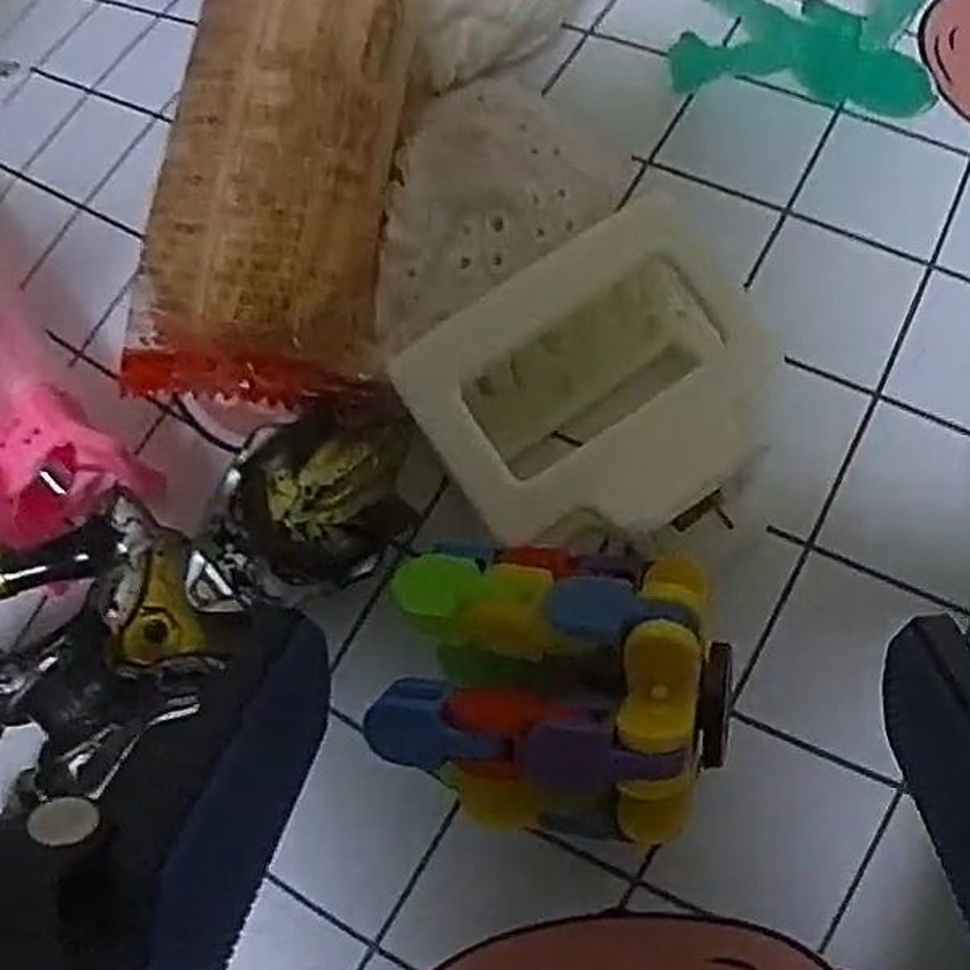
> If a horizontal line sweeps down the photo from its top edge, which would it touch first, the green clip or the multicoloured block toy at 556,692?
the green clip
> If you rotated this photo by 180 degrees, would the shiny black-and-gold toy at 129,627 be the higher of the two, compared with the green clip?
yes
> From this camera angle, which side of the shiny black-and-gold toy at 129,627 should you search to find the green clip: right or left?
right
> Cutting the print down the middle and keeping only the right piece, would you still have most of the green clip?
yes
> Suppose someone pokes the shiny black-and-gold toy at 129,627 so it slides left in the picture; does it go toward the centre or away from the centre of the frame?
away from the centre
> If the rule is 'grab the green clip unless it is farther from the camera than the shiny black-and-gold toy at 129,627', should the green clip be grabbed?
no
